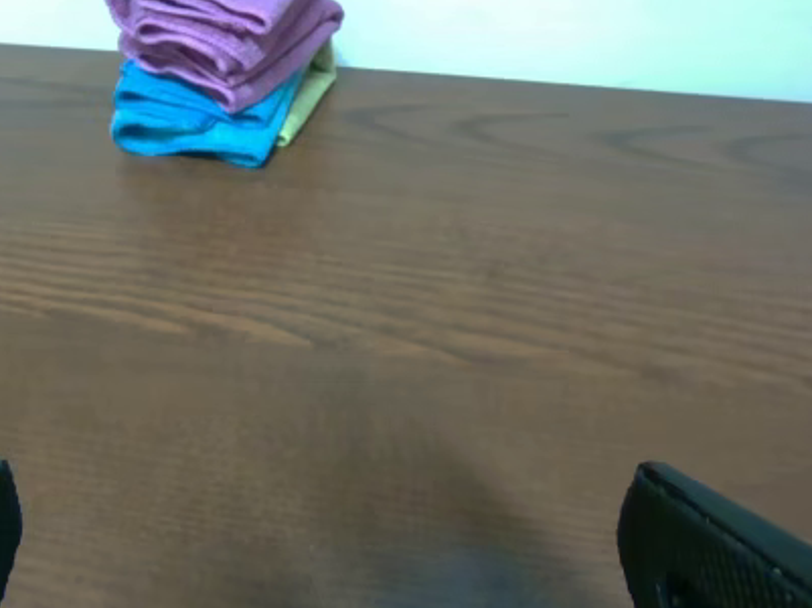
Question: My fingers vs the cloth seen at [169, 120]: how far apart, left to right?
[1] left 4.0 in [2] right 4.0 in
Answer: 1

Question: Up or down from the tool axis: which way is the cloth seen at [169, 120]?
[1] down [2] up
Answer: 1

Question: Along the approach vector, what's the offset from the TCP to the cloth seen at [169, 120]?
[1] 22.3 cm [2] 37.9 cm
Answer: 2

